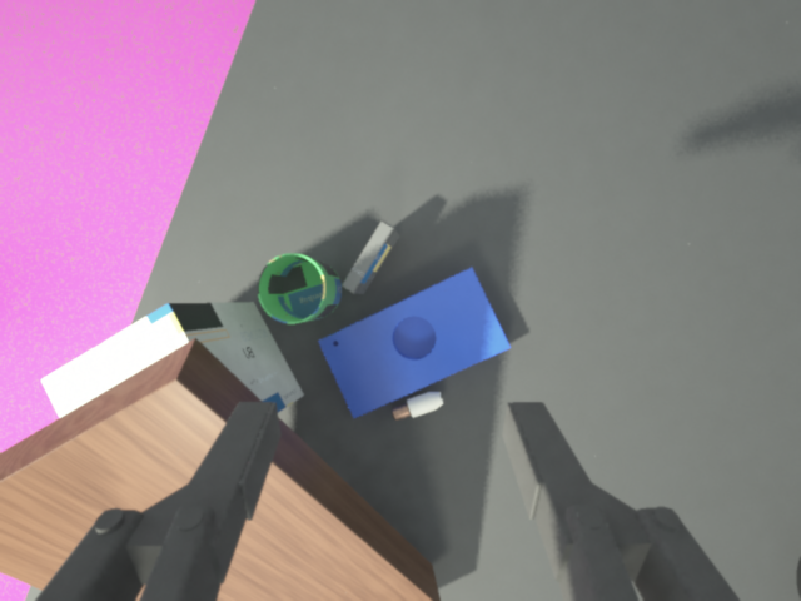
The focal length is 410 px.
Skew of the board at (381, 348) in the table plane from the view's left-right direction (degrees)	25°
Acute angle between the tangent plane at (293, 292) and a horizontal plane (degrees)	0°
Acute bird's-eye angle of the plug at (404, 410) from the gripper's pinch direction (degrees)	21°
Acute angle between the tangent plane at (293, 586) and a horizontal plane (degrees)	32°
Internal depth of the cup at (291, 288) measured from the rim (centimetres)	4 centimeters
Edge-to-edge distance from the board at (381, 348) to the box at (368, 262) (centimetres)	2 centimeters
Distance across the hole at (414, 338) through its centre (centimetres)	3 centimeters
